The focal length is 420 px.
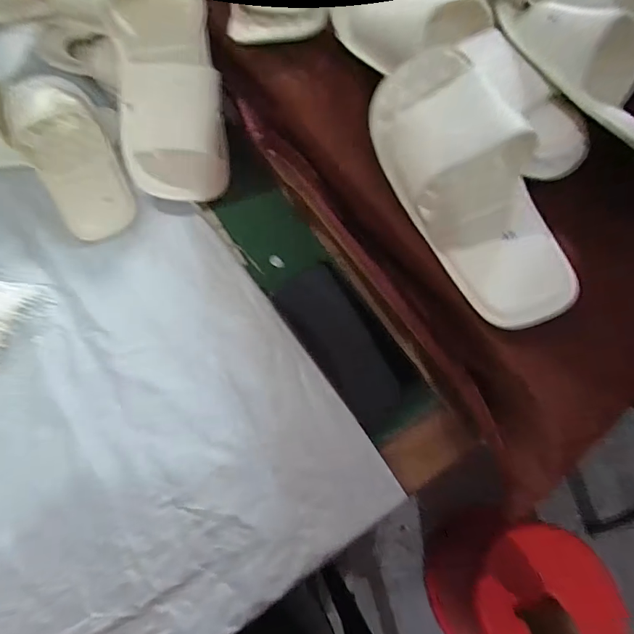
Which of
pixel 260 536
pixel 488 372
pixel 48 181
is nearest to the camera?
pixel 488 372

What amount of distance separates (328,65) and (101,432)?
0.419 metres

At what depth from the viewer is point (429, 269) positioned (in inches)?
13.68

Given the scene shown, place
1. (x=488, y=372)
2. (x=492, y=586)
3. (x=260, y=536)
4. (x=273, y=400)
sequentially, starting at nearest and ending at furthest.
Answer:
(x=488, y=372) < (x=260, y=536) < (x=273, y=400) < (x=492, y=586)

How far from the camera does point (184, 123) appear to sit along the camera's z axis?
47.1 centimetres

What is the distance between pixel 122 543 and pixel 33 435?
0.130 metres

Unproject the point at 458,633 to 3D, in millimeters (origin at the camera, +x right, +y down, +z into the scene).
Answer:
(288, 643, 850)

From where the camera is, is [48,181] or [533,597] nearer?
[48,181]

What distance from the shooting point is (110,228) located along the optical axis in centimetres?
47.0

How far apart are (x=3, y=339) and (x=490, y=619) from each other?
79.5 centimetres

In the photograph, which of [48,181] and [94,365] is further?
[48,181]

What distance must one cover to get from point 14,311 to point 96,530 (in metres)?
0.233

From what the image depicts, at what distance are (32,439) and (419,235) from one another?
390 mm

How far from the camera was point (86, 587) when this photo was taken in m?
0.337

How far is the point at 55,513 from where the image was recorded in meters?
0.357

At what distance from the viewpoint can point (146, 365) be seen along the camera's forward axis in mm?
414

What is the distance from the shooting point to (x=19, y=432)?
0.383 m

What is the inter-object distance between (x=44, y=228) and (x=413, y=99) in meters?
0.416

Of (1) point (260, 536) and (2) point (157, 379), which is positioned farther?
(2) point (157, 379)

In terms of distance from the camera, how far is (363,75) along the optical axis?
1.331 ft

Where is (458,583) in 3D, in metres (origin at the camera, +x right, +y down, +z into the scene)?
(0.283, 0.533, 0.836)

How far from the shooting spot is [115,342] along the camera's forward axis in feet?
1.392

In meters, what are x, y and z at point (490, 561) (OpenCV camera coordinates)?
(0.315, 0.444, 0.759)
